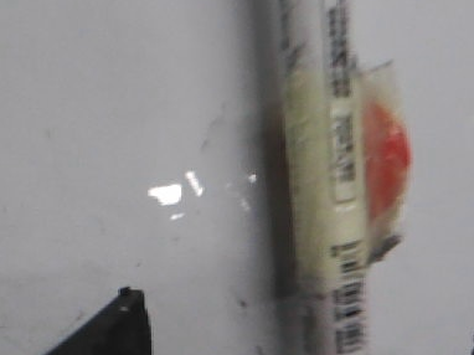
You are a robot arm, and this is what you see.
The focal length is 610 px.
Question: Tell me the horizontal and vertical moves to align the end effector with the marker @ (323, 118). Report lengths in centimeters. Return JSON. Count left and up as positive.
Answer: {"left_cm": -0.2, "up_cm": 3.5}

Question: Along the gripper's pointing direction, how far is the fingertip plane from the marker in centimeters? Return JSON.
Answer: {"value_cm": 2.6}

